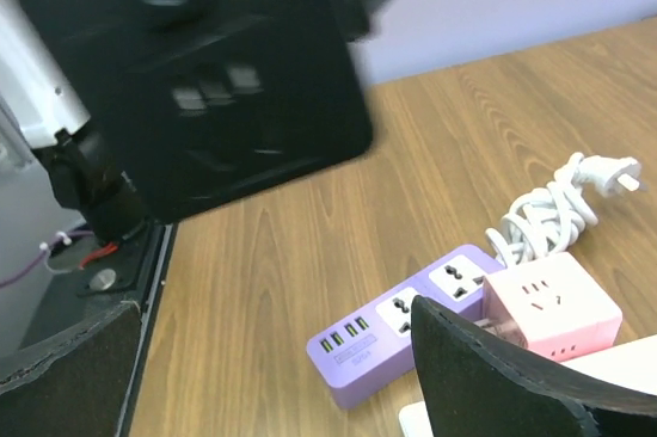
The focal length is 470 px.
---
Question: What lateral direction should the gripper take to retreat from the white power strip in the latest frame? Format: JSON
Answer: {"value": "left"}

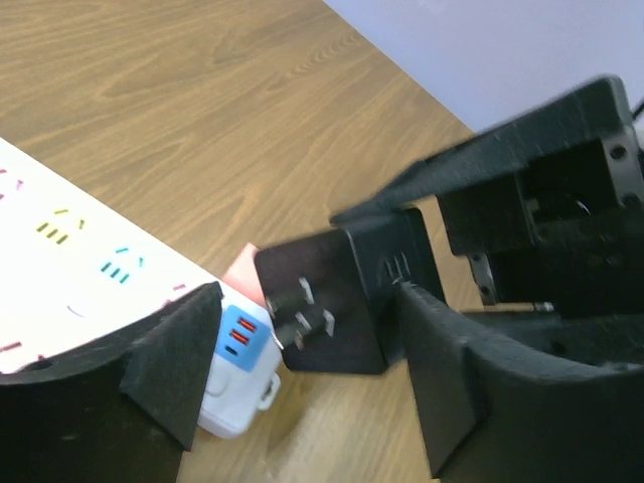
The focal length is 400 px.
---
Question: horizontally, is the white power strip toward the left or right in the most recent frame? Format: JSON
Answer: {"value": "left"}

